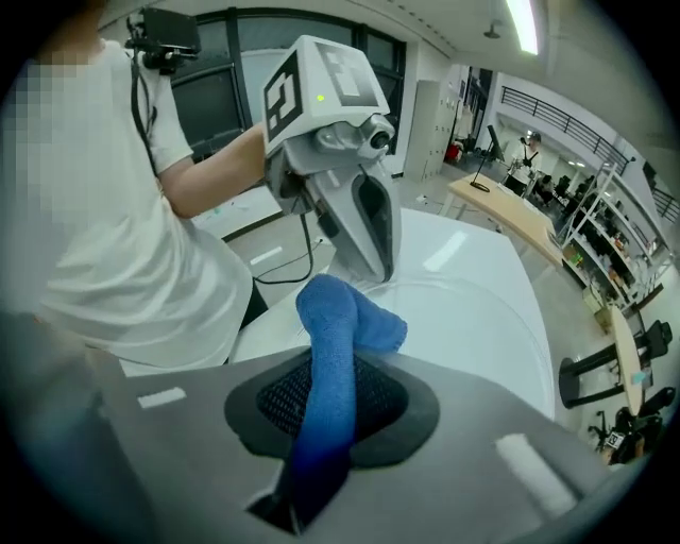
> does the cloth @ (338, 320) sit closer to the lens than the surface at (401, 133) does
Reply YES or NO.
YES.
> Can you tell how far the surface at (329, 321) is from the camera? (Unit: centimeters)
9.5 centimeters.
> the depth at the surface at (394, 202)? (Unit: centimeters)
14.1 centimeters.
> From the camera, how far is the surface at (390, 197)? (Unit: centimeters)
13.8 centimeters.
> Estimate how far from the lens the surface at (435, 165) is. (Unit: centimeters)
250.6 centimeters.
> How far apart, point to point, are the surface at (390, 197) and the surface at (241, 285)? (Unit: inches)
13.9 inches.
